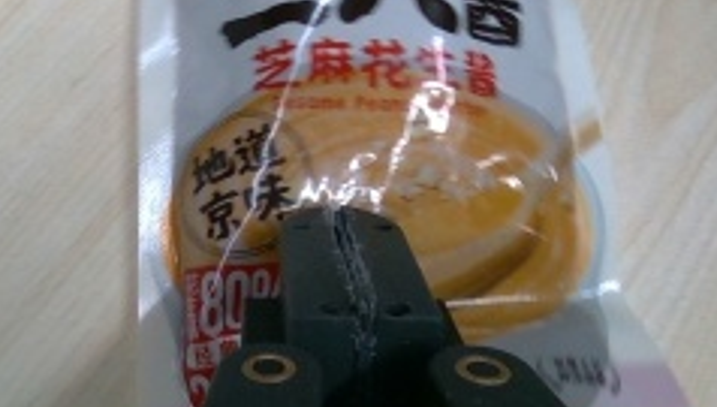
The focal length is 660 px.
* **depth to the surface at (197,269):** 11 cm.
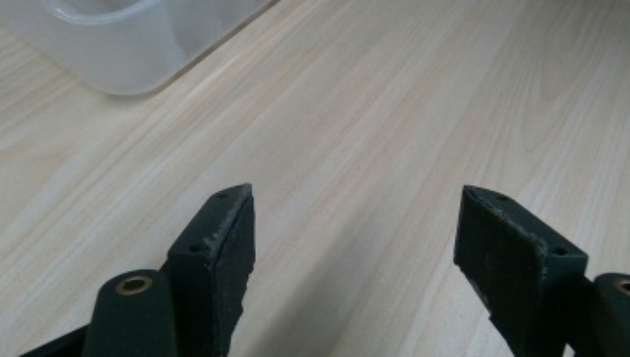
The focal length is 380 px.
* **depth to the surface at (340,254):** 16 cm.
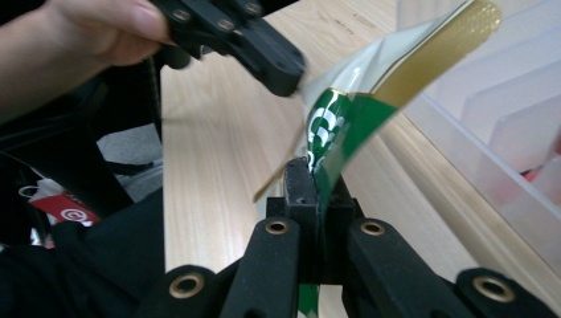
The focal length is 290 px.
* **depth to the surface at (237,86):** 36 cm.
